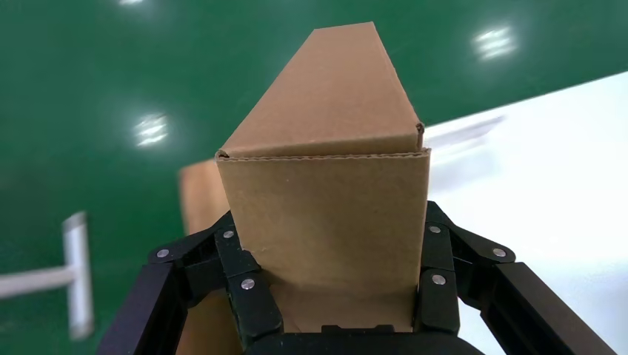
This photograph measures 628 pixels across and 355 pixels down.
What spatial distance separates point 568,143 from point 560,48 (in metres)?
0.153

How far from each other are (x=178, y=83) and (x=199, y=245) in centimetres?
55.7

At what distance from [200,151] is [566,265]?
652mm

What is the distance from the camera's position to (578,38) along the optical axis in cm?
50.9

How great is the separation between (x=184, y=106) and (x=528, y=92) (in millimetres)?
592

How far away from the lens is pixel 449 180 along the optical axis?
54.0 cm

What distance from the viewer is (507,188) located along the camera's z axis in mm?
528

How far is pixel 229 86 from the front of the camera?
1.895ft

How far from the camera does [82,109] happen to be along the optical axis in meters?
0.615

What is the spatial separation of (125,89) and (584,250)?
84.8 cm

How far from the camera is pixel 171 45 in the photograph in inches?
23.25

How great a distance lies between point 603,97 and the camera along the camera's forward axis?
0.509 m

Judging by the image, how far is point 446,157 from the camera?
0.539m

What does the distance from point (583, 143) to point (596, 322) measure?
29.2 cm

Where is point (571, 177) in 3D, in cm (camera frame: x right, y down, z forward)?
(41.4, -0.6, 51.5)

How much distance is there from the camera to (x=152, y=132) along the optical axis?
0.598 meters

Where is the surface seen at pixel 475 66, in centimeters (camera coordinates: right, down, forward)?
(26.5, -19.1, 53.0)

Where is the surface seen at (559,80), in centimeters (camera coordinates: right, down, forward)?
(39.4, -16.3, 51.5)
